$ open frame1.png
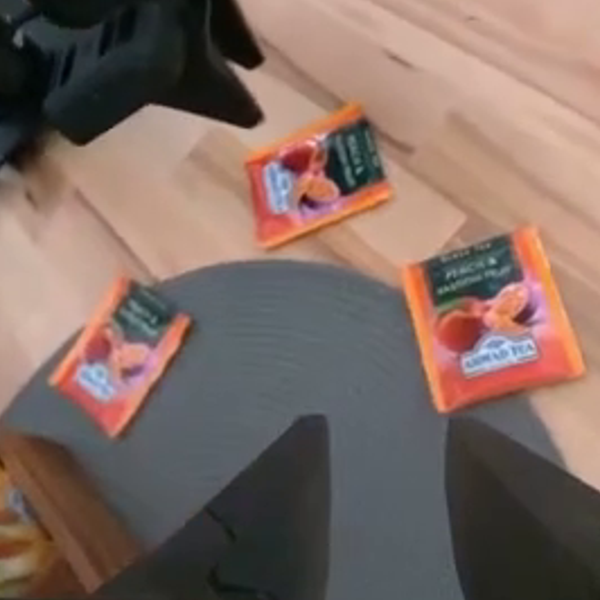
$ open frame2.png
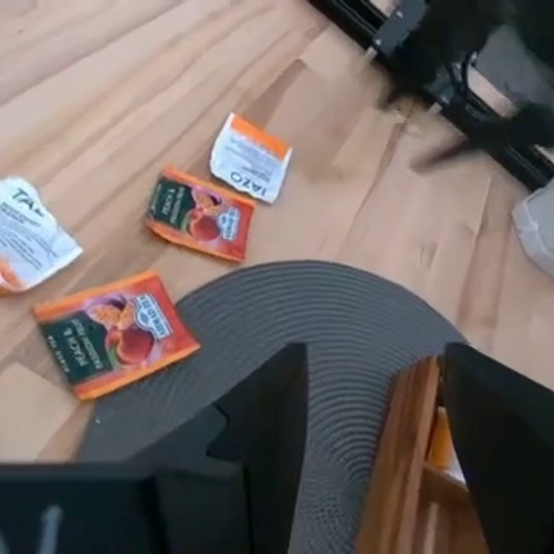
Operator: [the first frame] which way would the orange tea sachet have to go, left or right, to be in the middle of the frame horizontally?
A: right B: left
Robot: B
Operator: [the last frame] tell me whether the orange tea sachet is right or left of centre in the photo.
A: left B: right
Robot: A
